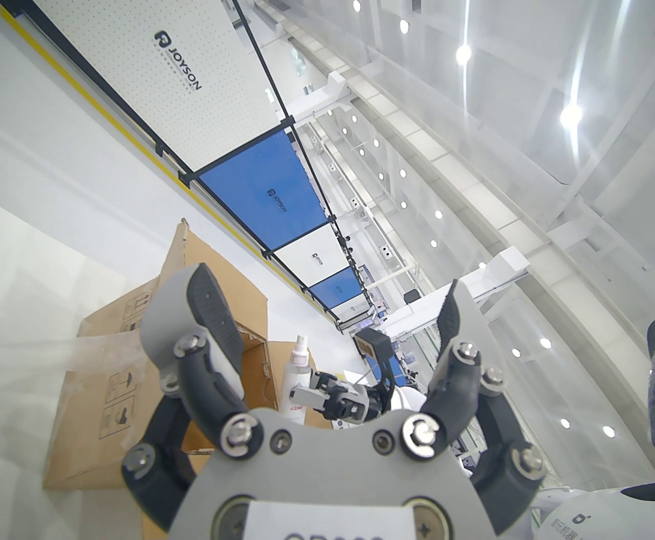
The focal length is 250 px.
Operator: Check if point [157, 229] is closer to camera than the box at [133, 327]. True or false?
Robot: False.
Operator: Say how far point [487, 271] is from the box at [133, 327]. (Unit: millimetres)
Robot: 6309 mm or so.
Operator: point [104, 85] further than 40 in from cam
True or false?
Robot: True.
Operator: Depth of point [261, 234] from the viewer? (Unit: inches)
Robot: Looks like 121.6 in.
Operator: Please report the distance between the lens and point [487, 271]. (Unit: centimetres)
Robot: The depth is 539.6 cm.
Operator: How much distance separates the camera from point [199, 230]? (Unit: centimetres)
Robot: Estimated at 205.1 cm.
